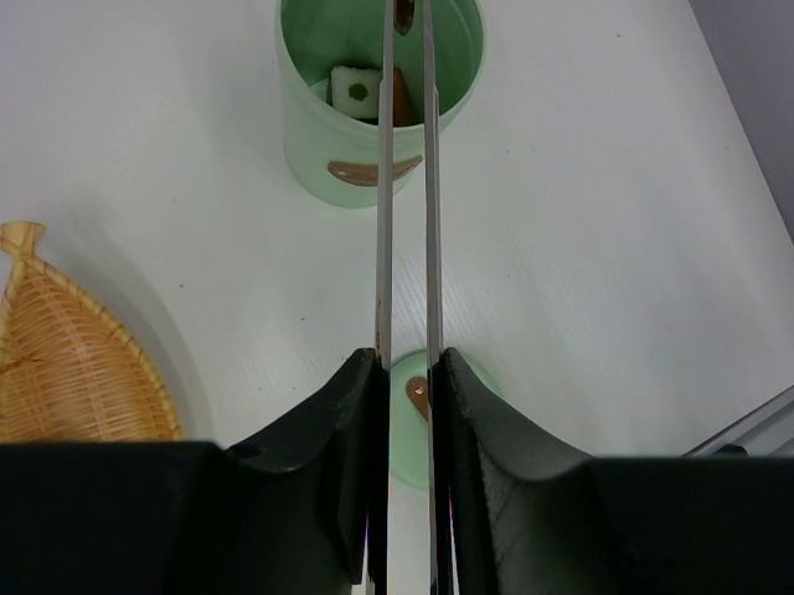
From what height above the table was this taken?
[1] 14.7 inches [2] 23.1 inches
1
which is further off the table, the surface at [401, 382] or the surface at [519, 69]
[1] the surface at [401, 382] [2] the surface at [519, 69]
1
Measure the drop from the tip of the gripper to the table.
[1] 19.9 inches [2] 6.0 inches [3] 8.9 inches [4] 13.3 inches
3
